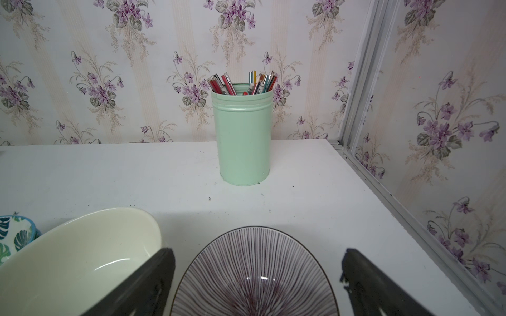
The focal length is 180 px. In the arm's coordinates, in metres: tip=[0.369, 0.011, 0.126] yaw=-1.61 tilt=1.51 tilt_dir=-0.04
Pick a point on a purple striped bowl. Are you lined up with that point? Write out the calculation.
Purple striped bowl: pixel (254, 273)
Spot straight below the gripper: below the picture
Gap right in the picture ~ 0.000 m
Gap up in the picture ~ 0.039 m
Picture right, in the arm's axes = (cos(yaw), sin(yaw)) = (cos(-1.61), sin(-1.61)) = (-0.039, -0.999)
Picture up, in the arm's axes = (-sin(yaw), cos(yaw)) = (0.999, -0.039)
Move = gap right * picture right + gap up * picture up = 0.000 * (-0.039, -0.999) + 0.039 * (0.999, -0.039) = (0.039, -0.002) m
Goal = tip + move = (0.369, 0.011) + (0.039, -0.002) = (0.408, 0.009) m
Distance to move = sqrt(0.039**2 + (-0.002)**2) = 0.039 m
Lined up (within 0.02 m)? 0.039 >= 0.02, so no
